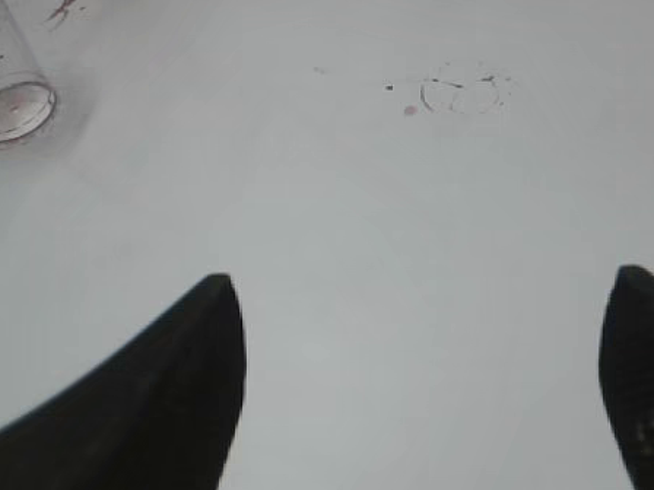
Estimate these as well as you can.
How far left/right must the TCP travel to sit in line with the cup seen at (9, 98)? Tell me briefly. Just about 24.2 cm left.
Please estimate how far the cup seen at (9, 98) lies ahead of the gripper tips along its pointing axis. Tell me briefly. 32.0 cm in the pointing direction.
